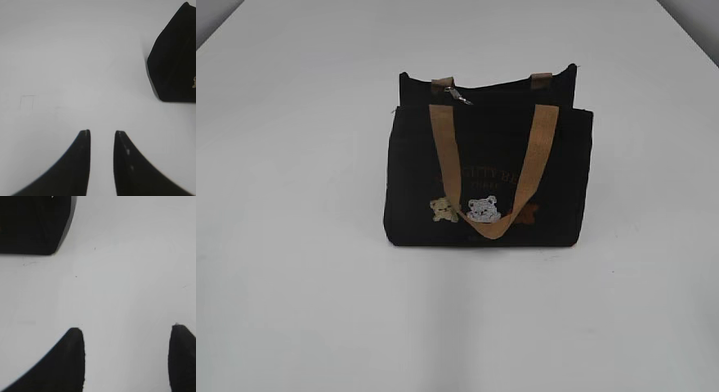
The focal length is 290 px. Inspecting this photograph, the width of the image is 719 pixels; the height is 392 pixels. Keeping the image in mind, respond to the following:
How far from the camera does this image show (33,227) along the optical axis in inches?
15.72

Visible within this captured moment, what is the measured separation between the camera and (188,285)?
1.272ft

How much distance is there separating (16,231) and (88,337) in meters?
0.175

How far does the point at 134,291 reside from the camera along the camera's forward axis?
391 mm

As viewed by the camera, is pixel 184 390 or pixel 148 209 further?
pixel 148 209

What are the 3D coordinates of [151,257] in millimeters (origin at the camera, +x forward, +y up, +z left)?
(420, 54, -78)

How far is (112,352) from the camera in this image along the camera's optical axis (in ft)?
1.145

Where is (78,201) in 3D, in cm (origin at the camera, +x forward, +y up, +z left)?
(50.1, 16.0, 3.3)

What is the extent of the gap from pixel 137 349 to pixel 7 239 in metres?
0.233

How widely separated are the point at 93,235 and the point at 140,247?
7.8 cm

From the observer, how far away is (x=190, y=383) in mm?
89

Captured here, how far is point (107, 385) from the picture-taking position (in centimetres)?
32.9

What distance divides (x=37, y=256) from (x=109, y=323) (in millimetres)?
158

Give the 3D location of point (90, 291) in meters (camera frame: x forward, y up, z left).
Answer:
(0.400, 0.004, 0.011)

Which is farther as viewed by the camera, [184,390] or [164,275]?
[164,275]

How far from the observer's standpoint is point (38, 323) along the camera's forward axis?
383 mm

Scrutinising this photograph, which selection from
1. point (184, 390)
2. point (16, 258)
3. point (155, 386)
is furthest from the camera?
point (16, 258)

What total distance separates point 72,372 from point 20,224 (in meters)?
0.335

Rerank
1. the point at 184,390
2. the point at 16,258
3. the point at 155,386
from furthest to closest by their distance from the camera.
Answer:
the point at 16,258
the point at 155,386
the point at 184,390

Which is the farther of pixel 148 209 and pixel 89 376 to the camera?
pixel 148 209

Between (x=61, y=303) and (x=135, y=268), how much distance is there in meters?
0.116

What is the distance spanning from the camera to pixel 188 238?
0.433 metres

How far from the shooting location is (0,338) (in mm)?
378
